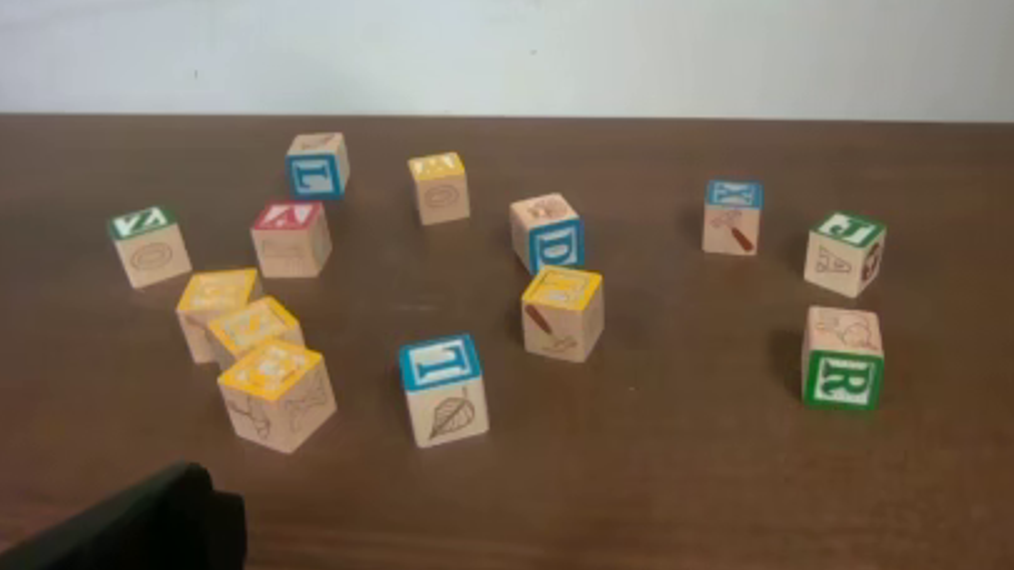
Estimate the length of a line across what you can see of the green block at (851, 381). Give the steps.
Actual span ≈ 3.0 cm
Edge pixels: (807, 377), (879, 384)
Span in the image = √((879 − 807)² + (384 − 377)²) = 72 px
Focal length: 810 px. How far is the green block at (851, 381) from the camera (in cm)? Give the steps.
Distance = focal length × actual span ÷ span in the image = 810 × 3.0 ÷ 72 = 33.8 cm
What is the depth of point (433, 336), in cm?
39.5
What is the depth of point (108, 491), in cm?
31.1
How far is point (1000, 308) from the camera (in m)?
0.411
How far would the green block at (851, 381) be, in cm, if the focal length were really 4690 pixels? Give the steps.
Distance = focal length × actual span ÷ span in the image = 4690 × 3.0 ÷ 72 = 195.4 cm
